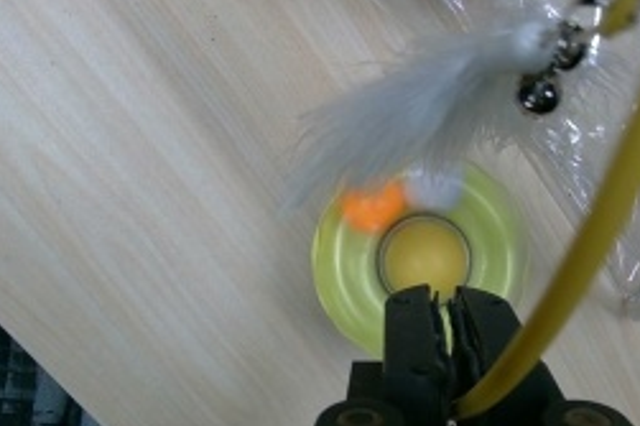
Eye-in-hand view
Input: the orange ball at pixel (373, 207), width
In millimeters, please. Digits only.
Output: 15
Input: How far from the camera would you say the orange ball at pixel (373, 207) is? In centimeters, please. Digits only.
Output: 20.9
